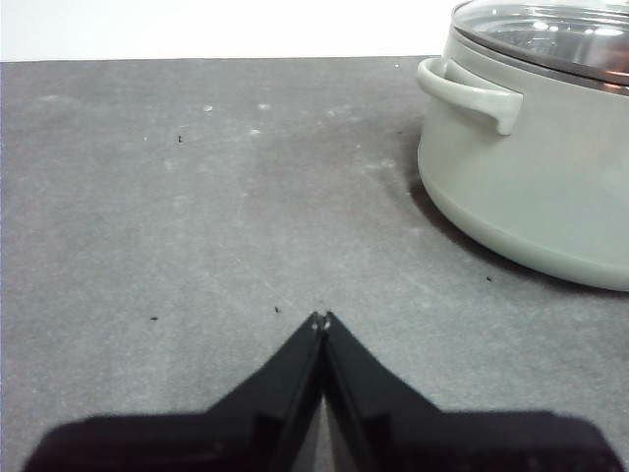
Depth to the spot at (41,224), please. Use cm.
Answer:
Approximately 34 cm.
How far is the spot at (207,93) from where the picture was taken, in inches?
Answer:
Depth: 23 in.
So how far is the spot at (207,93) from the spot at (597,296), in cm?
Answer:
~48 cm
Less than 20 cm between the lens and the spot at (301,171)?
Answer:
no
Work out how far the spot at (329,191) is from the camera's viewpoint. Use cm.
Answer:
Somewhere near 39 cm.
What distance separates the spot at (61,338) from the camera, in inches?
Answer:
That's 10 in.
